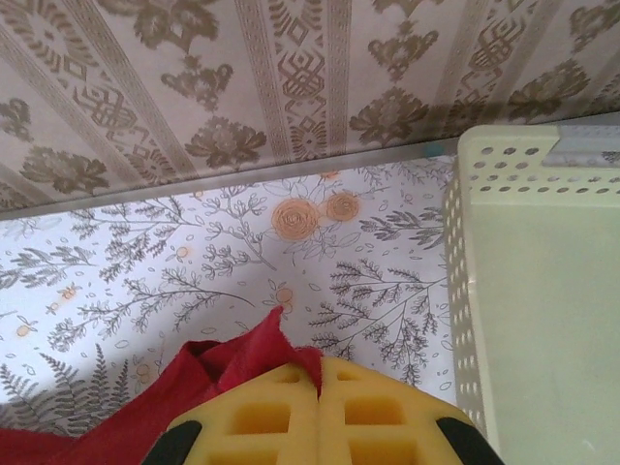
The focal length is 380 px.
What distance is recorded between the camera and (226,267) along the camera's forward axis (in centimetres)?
30.6

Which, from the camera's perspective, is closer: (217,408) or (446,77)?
(217,408)

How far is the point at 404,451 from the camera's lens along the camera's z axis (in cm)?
5.9

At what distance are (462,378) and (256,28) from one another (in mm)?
255

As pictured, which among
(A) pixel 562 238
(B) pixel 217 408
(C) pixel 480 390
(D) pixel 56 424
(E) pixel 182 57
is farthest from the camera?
(A) pixel 562 238

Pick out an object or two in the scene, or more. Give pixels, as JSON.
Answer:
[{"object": "red cloth", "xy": [242, 354]}]

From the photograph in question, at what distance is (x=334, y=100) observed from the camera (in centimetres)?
29.6

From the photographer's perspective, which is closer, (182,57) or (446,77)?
(182,57)

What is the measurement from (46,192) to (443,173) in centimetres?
36.0

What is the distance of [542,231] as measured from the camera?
0.980 feet

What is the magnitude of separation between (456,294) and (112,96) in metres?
0.272

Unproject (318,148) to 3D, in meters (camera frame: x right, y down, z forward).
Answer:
(0.005, -0.077, 0.350)

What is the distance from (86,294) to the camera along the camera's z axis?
30.3 centimetres

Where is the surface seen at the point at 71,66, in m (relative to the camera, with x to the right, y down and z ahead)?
(-0.150, -0.103, 0.232)

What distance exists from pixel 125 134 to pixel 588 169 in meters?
0.345

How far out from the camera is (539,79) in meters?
0.310

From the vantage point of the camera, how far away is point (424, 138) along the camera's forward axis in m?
0.360

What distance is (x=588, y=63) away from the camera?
30.1 cm
